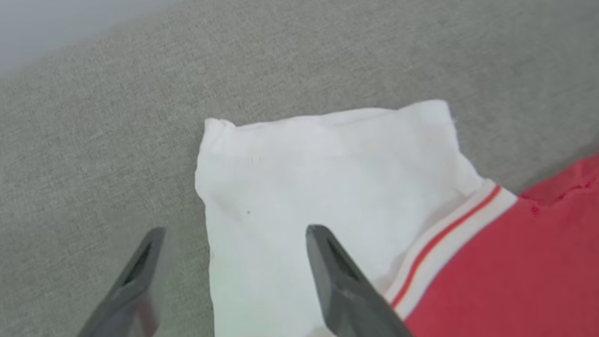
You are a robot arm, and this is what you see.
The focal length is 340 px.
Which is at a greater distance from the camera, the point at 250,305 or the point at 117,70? The point at 117,70
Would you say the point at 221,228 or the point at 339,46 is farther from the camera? The point at 339,46
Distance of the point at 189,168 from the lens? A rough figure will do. ~186 millimetres
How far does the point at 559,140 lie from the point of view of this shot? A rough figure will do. ~198 millimetres
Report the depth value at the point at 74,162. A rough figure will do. ~186 millimetres
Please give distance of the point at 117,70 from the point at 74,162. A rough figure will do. ~66 millimetres
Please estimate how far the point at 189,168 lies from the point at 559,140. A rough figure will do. ~197 millimetres
